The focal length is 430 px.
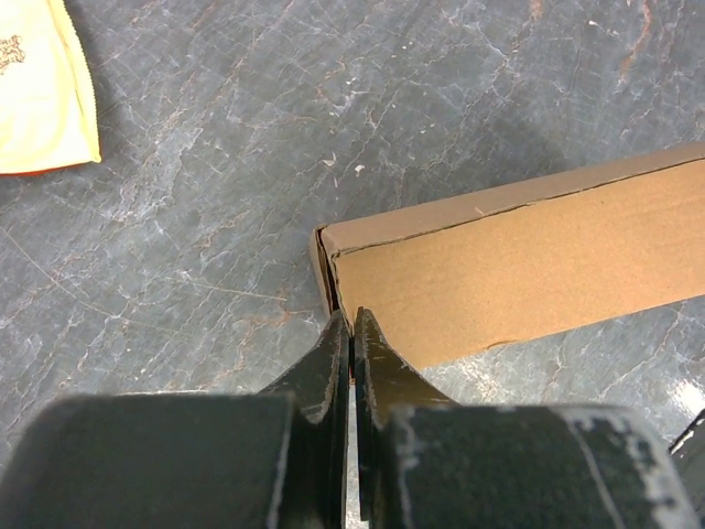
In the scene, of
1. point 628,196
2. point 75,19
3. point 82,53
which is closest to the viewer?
point 628,196

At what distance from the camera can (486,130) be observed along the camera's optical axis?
375 mm

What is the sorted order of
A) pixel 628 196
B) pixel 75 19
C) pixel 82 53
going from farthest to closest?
pixel 75 19, pixel 82 53, pixel 628 196

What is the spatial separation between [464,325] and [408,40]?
0.301 meters

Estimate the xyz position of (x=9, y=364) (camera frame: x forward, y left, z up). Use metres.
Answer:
(0.307, 0.252, -0.071)

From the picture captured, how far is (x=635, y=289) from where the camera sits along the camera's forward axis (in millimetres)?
180

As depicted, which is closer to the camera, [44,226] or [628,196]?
[628,196]

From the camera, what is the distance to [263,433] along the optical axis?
0.109 ft

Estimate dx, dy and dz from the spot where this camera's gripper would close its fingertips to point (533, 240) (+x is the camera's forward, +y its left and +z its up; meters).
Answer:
(0.024, -0.072, 0.029)

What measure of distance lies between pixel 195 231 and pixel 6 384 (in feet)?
0.557

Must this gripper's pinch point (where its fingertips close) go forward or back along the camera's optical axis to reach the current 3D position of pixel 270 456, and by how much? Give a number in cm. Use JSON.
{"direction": "back", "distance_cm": 11.5}

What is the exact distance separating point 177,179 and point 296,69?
5.24 inches

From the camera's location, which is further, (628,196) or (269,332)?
(269,332)

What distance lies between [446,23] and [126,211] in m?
0.314

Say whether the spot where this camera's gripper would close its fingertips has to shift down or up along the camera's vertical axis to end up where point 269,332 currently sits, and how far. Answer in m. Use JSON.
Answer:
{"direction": "down", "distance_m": 0.032}

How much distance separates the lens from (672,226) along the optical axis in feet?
0.589

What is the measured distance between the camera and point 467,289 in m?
0.170

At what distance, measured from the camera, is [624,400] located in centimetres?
36.4

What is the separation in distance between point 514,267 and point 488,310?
20 millimetres

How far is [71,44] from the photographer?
0.309 meters

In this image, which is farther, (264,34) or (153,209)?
(264,34)

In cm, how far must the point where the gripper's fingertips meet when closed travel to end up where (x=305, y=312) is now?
19.4

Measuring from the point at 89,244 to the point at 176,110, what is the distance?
0.405 ft

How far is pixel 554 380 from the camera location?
1.175ft

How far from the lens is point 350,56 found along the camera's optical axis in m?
0.366

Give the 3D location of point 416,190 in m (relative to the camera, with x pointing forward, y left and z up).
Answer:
(0.361, -0.048, 0.063)

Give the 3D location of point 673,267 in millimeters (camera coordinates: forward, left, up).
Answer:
(182, -134, -1)
